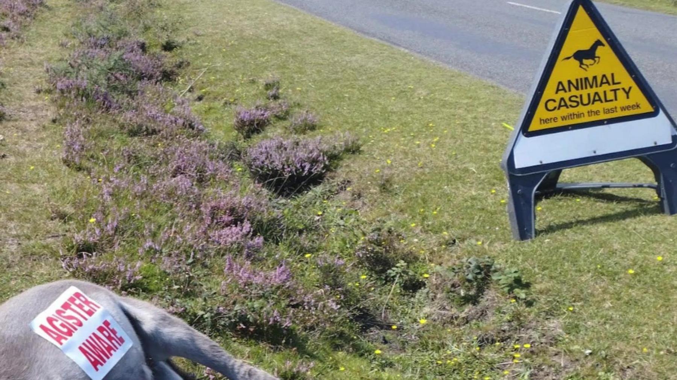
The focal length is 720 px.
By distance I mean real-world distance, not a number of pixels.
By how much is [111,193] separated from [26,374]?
326 cm

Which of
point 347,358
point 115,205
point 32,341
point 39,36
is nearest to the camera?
point 32,341

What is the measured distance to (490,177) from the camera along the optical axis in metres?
7.39

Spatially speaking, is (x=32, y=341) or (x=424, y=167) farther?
(x=424, y=167)

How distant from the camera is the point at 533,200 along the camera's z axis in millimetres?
6016

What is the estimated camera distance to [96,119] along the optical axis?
337 inches

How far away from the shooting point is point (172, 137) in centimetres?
846

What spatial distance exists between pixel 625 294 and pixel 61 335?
3.86 metres

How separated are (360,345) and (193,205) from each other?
218 centimetres

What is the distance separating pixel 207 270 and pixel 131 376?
1.94m

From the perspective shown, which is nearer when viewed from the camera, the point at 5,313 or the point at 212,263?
the point at 5,313

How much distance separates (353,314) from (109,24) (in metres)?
9.07

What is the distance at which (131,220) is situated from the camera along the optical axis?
613 centimetres

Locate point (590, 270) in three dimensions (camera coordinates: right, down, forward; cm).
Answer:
(195, 63, 556)

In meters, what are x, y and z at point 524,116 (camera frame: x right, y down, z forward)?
(1.53, -0.61, 5.92)

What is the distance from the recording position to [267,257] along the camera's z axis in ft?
20.4

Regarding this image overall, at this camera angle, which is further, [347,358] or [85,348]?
[347,358]

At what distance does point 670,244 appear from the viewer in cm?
571

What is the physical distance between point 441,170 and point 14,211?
4.19 m

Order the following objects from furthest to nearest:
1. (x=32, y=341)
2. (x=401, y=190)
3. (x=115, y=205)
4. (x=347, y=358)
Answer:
1. (x=401, y=190)
2. (x=115, y=205)
3. (x=347, y=358)
4. (x=32, y=341)

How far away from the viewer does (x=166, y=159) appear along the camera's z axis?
25.3 feet

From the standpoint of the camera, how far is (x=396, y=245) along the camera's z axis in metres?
6.38

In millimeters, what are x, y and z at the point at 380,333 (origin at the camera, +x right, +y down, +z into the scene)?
(330, 1142, 5699)
